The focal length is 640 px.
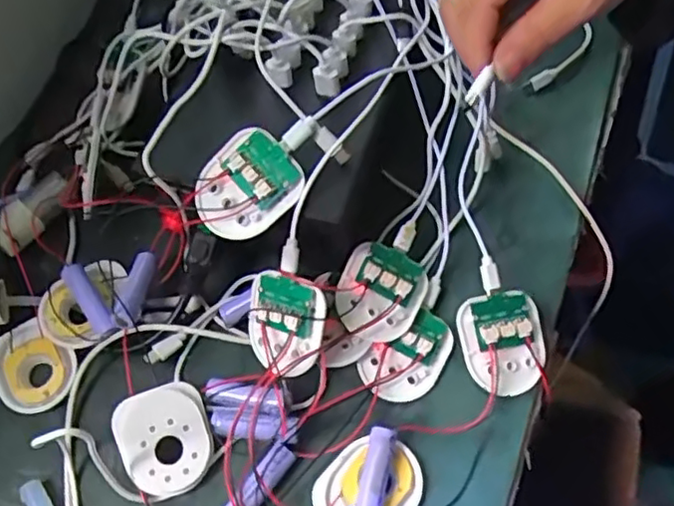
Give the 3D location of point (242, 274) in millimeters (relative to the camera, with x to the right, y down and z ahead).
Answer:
(-60, 14, 403)

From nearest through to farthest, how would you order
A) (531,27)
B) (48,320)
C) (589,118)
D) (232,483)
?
1. (531,27)
2. (232,483)
3. (48,320)
4. (589,118)

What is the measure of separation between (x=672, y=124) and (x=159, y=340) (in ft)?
2.816

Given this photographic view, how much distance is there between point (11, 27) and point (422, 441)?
0.713 meters

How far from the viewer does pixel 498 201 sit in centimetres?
42.9

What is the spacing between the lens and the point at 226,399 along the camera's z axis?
0.368 meters

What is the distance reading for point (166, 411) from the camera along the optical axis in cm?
35.3

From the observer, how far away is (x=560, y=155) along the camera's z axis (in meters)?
0.444

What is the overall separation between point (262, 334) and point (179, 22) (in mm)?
198

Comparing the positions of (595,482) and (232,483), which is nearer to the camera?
(232,483)

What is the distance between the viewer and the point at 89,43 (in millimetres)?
484

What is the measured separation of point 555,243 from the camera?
0.410 m

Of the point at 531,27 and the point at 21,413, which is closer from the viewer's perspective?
the point at 531,27

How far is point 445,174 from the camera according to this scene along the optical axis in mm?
398

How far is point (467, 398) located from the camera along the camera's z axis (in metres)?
0.376

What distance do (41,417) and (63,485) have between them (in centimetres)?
4.2

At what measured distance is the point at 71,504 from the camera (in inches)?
13.64

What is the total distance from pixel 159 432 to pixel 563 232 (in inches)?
10.81

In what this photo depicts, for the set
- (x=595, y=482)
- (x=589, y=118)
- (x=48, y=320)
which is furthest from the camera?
(x=595, y=482)

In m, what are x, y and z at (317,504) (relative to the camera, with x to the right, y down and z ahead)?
(-0.011, 0.135, 0.344)

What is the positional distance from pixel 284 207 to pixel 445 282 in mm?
123

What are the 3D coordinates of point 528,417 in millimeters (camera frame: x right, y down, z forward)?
(109, 94, 368)

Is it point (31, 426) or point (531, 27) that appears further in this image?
point (31, 426)
